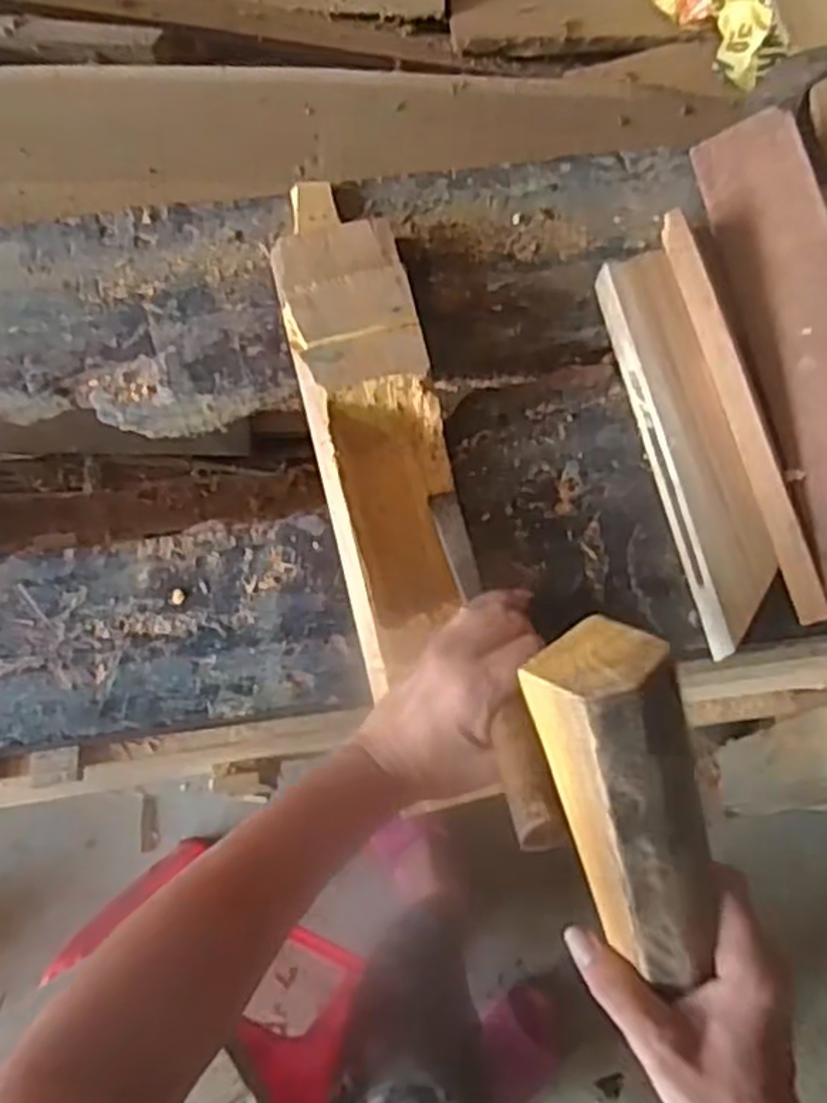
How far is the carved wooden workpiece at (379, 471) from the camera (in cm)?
59.7
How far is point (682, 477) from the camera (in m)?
0.571
